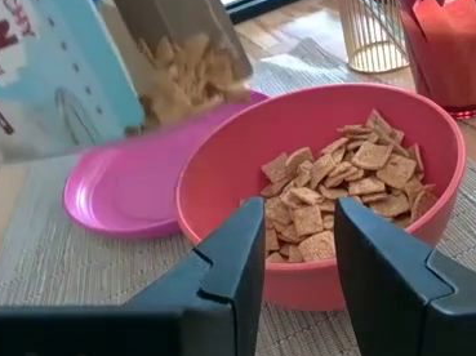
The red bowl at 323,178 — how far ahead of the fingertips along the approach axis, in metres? 0.15m
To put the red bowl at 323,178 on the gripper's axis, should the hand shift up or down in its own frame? down
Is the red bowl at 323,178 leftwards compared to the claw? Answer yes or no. no
